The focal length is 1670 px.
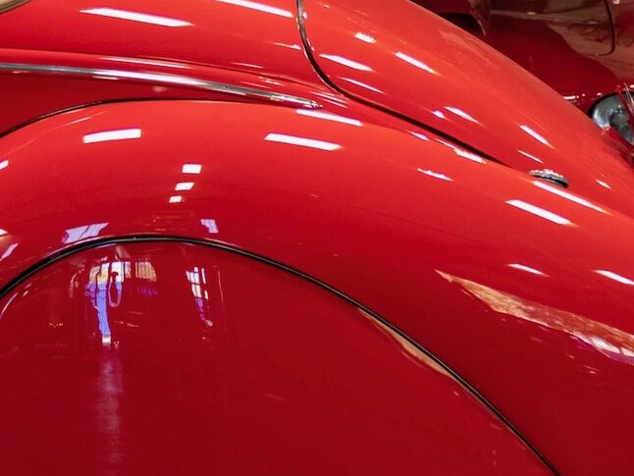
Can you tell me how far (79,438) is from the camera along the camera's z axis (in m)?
2.54

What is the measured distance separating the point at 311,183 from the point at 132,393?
419 millimetres

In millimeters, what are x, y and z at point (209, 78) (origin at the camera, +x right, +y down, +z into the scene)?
(-172, -256, 2666)

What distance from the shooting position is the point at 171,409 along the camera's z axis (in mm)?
2530

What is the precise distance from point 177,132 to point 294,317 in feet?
1.10

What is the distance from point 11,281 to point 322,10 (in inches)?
32.2

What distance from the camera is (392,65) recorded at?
9.28 feet

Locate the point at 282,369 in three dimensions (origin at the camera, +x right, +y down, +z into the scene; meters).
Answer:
(-0.05, 0.20, 2.52)

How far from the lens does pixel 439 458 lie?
2571 mm

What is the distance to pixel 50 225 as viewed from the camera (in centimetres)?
248

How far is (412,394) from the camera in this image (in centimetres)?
255

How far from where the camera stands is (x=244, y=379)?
252 centimetres

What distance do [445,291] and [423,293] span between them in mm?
33

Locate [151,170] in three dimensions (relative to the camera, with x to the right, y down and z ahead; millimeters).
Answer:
(-249, -102, 2505)

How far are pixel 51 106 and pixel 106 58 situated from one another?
116 millimetres

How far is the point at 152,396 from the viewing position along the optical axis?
2527 millimetres

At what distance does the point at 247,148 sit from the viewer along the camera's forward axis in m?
2.55

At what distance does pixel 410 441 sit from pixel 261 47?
688mm
